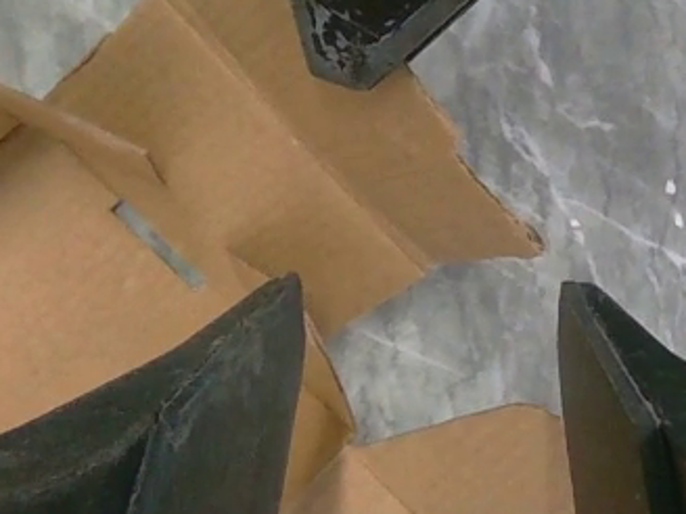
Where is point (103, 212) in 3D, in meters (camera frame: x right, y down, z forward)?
(-0.058, -0.012, 0.234)

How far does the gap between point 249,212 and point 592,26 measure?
120 mm

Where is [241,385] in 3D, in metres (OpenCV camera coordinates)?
(-0.012, 0.015, 0.112)

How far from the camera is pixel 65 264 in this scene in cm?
23.2

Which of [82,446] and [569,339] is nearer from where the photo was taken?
[82,446]

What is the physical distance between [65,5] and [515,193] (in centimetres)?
13.0

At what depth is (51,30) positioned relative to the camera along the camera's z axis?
0.753 feet

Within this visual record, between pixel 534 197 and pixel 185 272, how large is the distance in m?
0.101

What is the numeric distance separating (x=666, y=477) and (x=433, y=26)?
8.7 cm

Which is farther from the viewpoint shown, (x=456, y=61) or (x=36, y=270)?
(x=456, y=61)

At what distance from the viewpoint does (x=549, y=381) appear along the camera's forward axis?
271mm

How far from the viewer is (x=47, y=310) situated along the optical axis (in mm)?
233

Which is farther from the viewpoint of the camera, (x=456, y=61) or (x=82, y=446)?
(x=456, y=61)

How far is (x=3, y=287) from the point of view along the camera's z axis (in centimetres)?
23.1

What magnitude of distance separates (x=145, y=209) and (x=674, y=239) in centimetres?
15.9

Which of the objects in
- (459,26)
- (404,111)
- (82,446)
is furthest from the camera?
(459,26)

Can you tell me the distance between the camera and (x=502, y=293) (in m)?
0.264

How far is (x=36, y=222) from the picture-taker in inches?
9.05

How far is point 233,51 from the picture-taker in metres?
0.198

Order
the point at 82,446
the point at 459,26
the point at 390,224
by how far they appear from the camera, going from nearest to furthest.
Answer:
the point at 82,446 → the point at 390,224 → the point at 459,26

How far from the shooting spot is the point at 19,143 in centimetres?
22.8

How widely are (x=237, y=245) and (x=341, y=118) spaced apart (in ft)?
0.186

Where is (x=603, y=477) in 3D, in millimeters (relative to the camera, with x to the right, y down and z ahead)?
(29, 24, 99)
